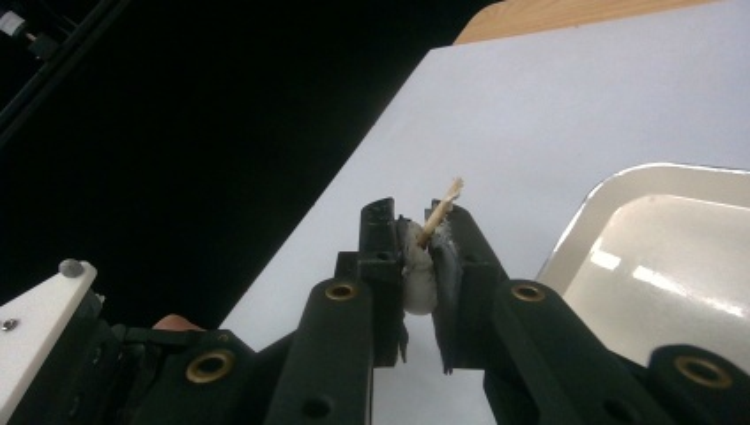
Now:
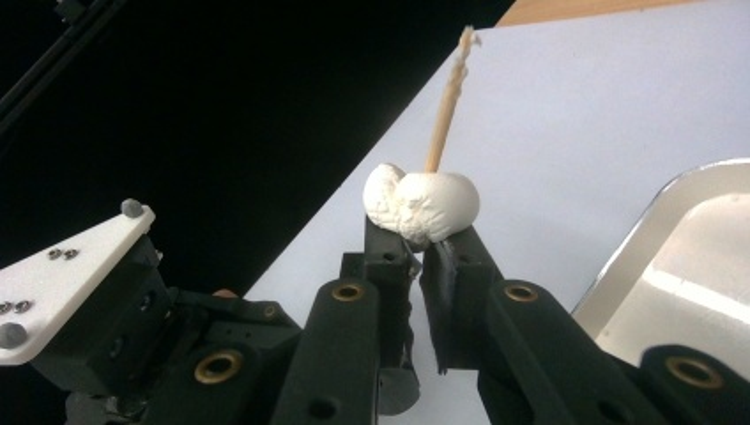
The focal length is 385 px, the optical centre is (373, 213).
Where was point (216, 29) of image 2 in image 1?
[190, 57]
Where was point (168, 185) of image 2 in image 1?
[151, 212]
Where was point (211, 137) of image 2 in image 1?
[191, 162]
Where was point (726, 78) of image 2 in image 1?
[644, 89]
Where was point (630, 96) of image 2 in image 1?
[567, 107]
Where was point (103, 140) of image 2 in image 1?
[83, 172]
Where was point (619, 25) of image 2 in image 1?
[558, 41]
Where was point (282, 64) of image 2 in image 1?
[257, 88]
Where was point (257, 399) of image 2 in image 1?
on the gripper
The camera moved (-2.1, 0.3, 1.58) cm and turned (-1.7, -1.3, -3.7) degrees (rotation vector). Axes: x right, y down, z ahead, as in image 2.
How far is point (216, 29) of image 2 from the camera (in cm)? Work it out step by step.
In image 1: (190, 57)
Lens distortion: small
Without the rotation = (190, 57) rotated by (1.7, 1.3, 3.7) degrees = (209, 34)
Parallax in x = 209 - 216 = -7 px, too small to triangulate
Estimated depth ≈ 75.1 cm
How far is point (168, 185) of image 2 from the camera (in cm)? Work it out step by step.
In image 1: (151, 212)
Lens distortion: small
Without the rotation = (151, 212) rotated by (1.7, 1.3, 3.7) degrees = (163, 187)
Parallax in x = 163 - 168 = -5 px, too small to triangulate
Estimated depth ≈ 79.9 cm
